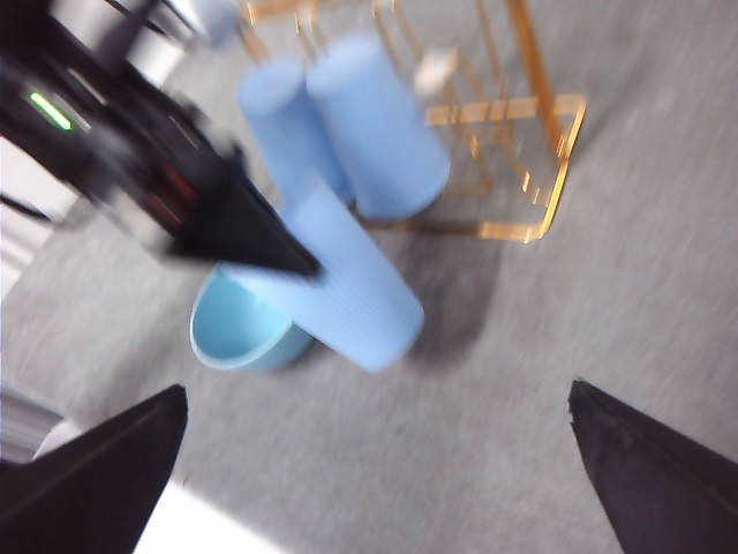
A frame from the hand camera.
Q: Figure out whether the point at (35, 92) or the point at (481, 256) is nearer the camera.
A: point at (35, 92)
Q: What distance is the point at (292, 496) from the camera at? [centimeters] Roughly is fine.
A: 37
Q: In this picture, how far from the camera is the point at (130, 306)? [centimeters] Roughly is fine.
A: 60
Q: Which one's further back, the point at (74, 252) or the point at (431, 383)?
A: point at (74, 252)
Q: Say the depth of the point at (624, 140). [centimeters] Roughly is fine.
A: 39
